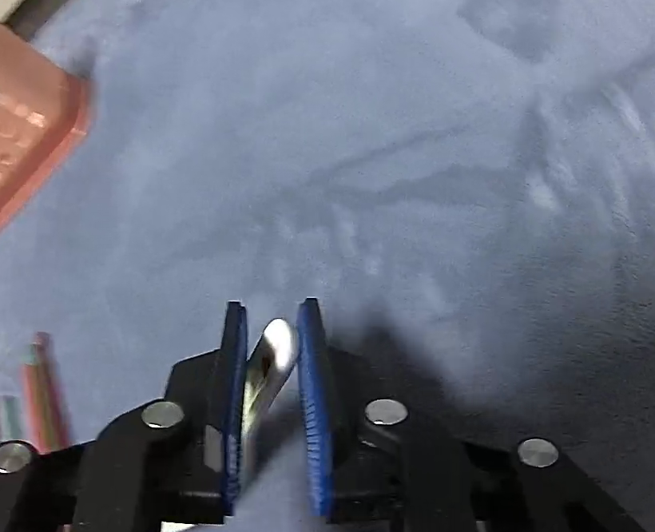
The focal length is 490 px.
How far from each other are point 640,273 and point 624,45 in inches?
3.09

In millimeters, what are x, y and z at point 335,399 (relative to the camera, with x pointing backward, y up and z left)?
(-89, -25, -2)

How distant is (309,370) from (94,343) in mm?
162

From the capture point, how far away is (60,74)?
0.284 meters

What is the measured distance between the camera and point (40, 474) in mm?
65

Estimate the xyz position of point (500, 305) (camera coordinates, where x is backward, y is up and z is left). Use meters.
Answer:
(-0.136, -0.012, -0.050)

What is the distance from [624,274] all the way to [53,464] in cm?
14.0

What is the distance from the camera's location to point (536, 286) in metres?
0.133

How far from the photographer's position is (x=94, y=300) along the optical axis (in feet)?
0.745

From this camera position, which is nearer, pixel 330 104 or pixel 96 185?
pixel 330 104

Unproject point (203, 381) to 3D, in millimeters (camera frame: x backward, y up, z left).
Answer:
(-95, -24, 24)

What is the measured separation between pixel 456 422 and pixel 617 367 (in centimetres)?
4.7

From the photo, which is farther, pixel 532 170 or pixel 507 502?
pixel 532 170

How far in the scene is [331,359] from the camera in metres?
0.101

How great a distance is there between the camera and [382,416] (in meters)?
0.082

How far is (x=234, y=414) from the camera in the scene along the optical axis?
8.6cm

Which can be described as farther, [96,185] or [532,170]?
[96,185]

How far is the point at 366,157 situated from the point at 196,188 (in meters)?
0.083

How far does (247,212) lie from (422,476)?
0.471 feet

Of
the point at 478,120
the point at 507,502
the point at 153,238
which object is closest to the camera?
the point at 507,502

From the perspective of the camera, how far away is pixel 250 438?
16.2cm

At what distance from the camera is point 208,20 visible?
0.256 metres

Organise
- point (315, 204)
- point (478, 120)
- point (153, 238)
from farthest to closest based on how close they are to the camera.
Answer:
point (153, 238)
point (315, 204)
point (478, 120)
